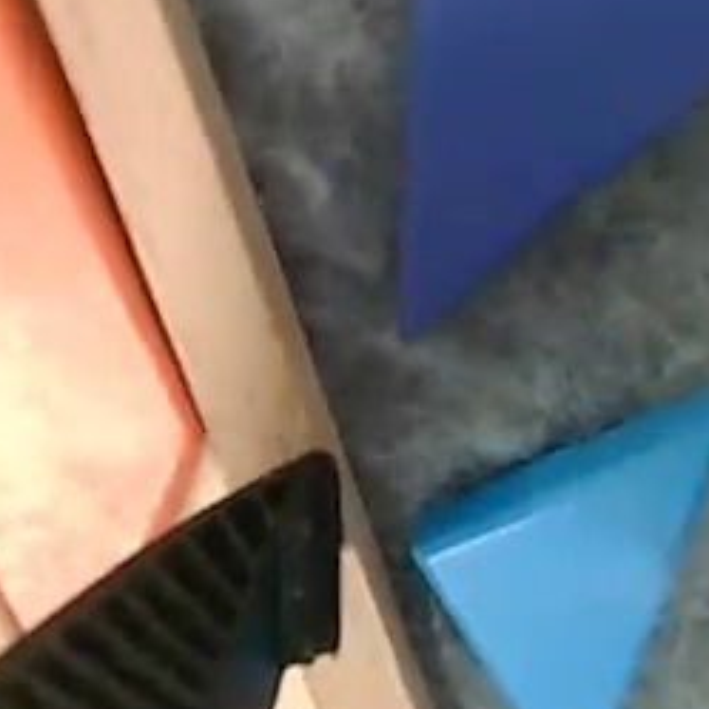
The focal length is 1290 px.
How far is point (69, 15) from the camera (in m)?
0.109
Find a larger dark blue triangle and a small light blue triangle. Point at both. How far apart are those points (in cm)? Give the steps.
Larger dark blue triangle: at (582, 41), depth ≈ 10.7 cm
Small light blue triangle: at (582, 568), depth ≈ 12.5 cm
Gap in the image plane ≈ 4.7 cm
Depth gap = 12.5 − 10.7 = 1.8 cm
Straight-line distance = √(gap in the image plane² + depth gap²) = √(4.7² + 1.8²) = 5.0 cm
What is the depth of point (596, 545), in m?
0.124
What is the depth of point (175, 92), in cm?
11.0
